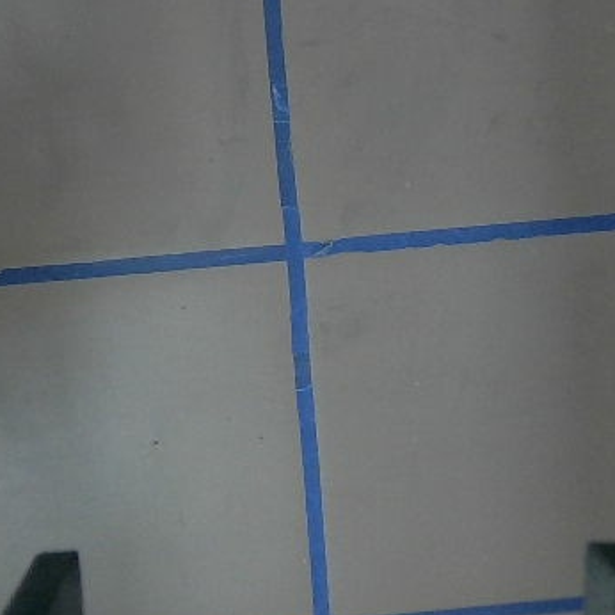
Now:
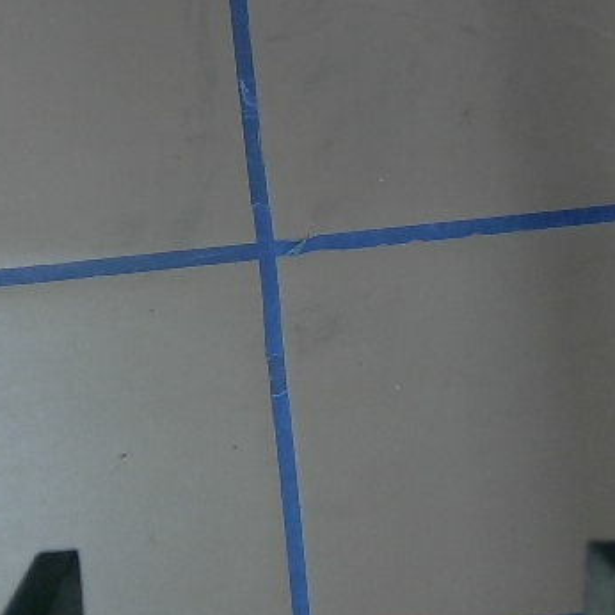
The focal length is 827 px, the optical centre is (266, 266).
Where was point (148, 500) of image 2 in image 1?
[178, 484]
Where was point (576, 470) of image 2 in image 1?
[587, 464]
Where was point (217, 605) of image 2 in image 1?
[242, 582]
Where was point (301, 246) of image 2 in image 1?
[328, 248]
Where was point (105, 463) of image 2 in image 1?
[138, 449]
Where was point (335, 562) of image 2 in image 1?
[353, 545]
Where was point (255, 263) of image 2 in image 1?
[283, 264]
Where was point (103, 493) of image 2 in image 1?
[137, 477]
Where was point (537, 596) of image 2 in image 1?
[544, 580]
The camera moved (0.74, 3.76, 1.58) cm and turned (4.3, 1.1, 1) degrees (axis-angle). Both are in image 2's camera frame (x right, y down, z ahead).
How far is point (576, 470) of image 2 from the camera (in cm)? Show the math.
In image 1: (587, 464)
Lens distortion: small
Corrected for the turn = (587, 464) rotated by (-4.3, -1.1, -1) degrees = (579, 524)
Shift in y = 524 - 470 = 54 px
Pixels from centre = 524 - 266 = 258 px
Depth = (focal length * move down - pixels from centre * move ahead) / shift = (827 * 3.76 - 258 * 1.58) / 54 = (3109.52 - 407.64) / 54 = 2701.88 / 54 = 50.0 cm
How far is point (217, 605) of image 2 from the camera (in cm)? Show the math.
In image 1: (242, 582)
Lens distortion: small
Corrected for the turn = (242, 582) rotated by (-4.3, -1.1, -1) degrees = (231, 656)
Shift in y = 656 - 605 = 51 px
Pixels from centre = 656 - 266 = 390 px
Depth = (focal length * move down - pixels from centre * move ahead) / shift = (827 * 3.76 - 390 * 1.58) / 51 = (3109.52 - 616.2) / 51 = 2493.32 / 51 = 48.9 cm
